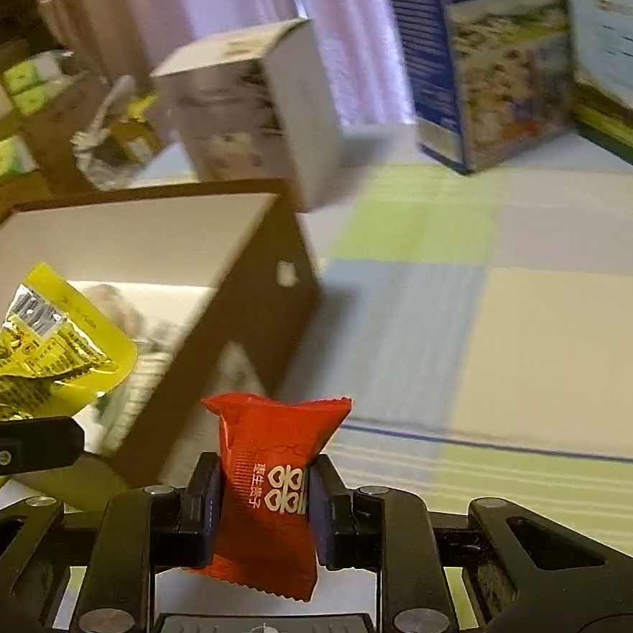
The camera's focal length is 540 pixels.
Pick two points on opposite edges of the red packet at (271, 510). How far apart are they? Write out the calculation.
True size ≈ 5.1 cm
Edges: (267, 592), (277, 402)
Apparent size = √((277 − 267)² + (592 − 402)²) = 190 px
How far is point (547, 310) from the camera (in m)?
0.373
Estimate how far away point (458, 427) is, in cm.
33.2
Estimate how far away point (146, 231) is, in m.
0.486
